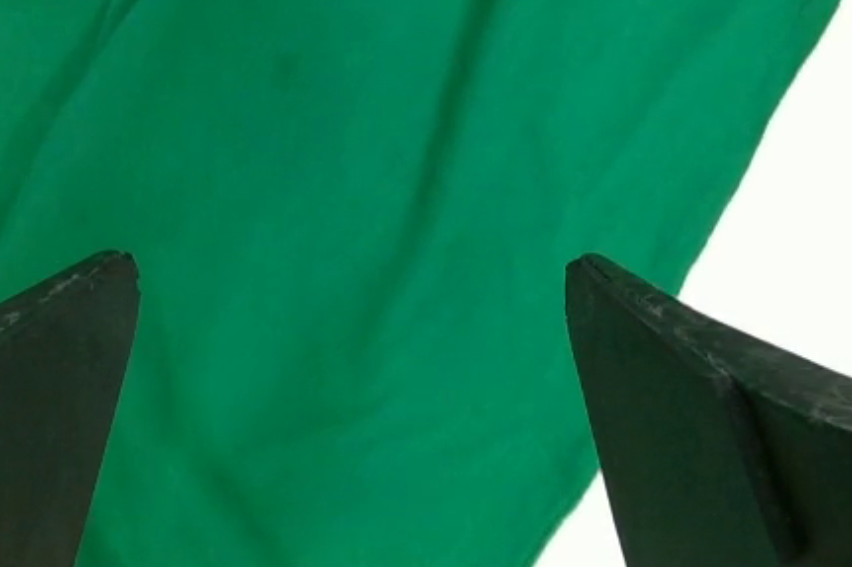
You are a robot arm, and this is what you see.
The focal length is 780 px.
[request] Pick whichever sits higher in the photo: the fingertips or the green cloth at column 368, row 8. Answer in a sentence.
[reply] The green cloth at column 368, row 8 is higher in the photo.
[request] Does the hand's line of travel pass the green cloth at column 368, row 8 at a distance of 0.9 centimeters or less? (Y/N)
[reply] N
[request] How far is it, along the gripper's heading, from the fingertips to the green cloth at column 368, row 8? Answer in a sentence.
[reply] To be level with the green cloth at column 368, row 8, the gripper must still advance 102 millimeters.
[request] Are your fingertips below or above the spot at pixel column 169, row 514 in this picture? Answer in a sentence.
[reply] The fingertips appear above the spot at pixel column 169, row 514 in the picture.
